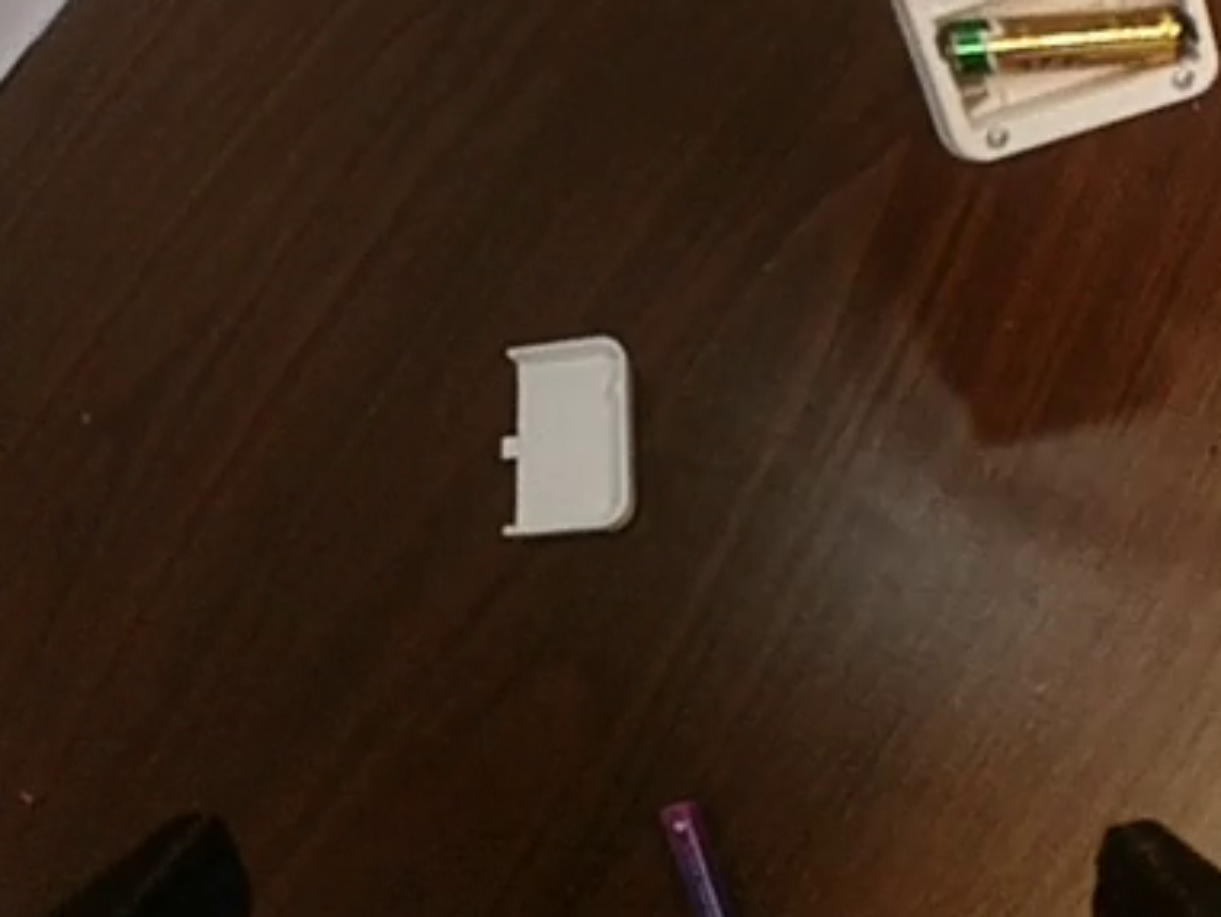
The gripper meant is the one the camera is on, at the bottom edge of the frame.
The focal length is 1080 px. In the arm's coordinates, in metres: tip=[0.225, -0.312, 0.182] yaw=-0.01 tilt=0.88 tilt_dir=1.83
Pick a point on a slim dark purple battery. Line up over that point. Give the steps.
Slim dark purple battery: at (681, 816)
Spot straight below the gripper: (881, 820)
Error right in the image ~ -0.049 m
Error up in the image ~ 0.002 m
Image right, in the arm's axes = (cos(yaw), sin(yaw)) = (cos(-0.01), sin(-0.01)) = (1.000, -0.010)
Image up, in the arm's axes = (-sin(yaw), cos(yaw)) = (0.010, 1.000)
Move = error right * image right + error up * image up = -0.049 * (1.000, -0.010) + 0.002 * (0.010, 1.000) = (-0.049, 0.002) m
Goal = tip + move = (0.225, -0.312) + (-0.049, 0.002) = (0.176, -0.310) m
Distance to move = sqrt((-0.049)**2 + 0.002**2) = 0.049 m
Lined up before moving (within 0.02 m)? 0.049 >= 0.02, so no
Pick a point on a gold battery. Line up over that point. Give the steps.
Gold battery: at (1129, 36)
Spot straight below the gripper: (881, 820)
Error right in the image ~ 0.067 m
Error up in the image ~ 0.126 m
Image right, in the arm's axes = (cos(yaw), sin(yaw)) = (cos(-0.01), sin(-0.01)) = (1.000, -0.010)
Image up, in the arm's axes = (-sin(yaw), cos(yaw)) = (0.010, 1.000)
Move = error right * image right + error up * image up = 0.067 * (1.000, -0.010) + 0.126 * (0.010, 1.000) = (0.068, 0.125) m
Goal = tip + move = (0.225, -0.312) + (0.068, 0.125) = (0.293, -0.187) m
Distance to move = sqrt(0.068**2 + 0.125**2) = 0.142 m
Lined up before moving (within 0.02 m)? 0.142 >= 0.02, so no
